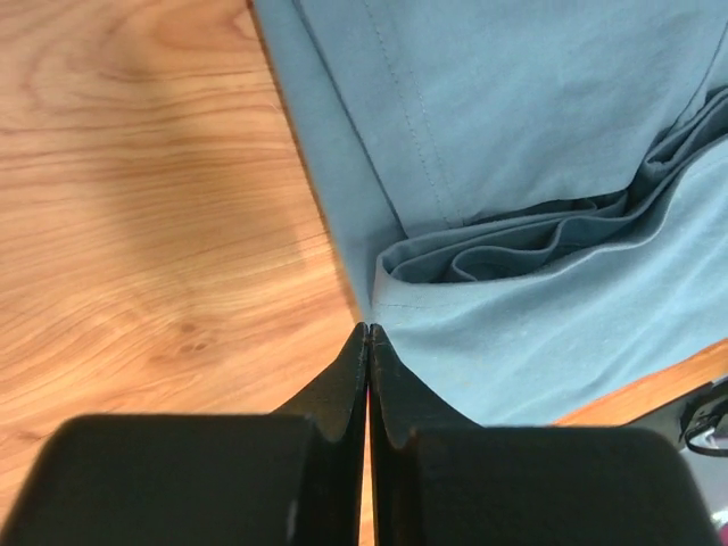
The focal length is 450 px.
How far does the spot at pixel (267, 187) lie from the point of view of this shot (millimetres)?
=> About 153 mm.
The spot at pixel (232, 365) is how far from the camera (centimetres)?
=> About 19.4 cm.
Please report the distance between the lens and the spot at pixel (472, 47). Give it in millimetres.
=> About 142 mm.
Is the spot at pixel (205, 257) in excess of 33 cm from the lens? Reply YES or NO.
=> NO.
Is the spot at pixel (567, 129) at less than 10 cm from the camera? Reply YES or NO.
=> NO.
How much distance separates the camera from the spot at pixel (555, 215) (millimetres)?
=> About 184 mm.
